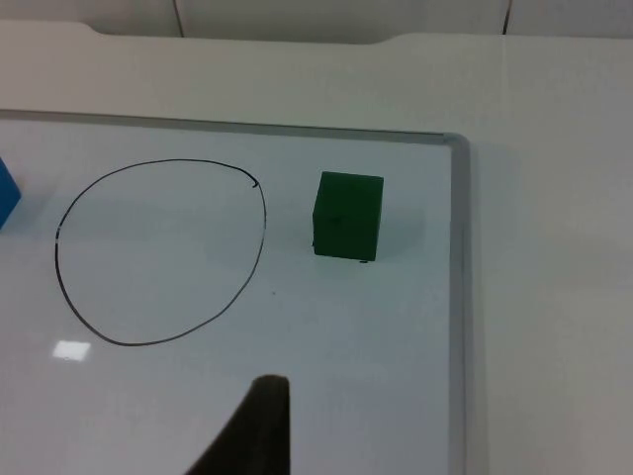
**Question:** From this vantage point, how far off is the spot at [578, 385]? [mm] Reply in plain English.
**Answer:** From the lens, the spot at [578, 385] is about 404 mm away.

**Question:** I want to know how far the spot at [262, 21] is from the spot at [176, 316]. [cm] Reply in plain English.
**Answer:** The segment joining the spot at [262, 21] and the spot at [176, 316] has a length of 44.2 cm.

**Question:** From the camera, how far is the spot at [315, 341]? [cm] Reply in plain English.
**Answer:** The distance from the camera to the spot at [315, 341] is 43.3 cm.

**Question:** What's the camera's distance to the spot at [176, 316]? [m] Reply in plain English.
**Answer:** Relative to the camera, the spot at [176, 316] sits at a depth of 0.454 m.

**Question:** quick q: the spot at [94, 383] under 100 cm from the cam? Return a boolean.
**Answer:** true

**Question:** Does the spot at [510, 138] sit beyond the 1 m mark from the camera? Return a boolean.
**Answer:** false

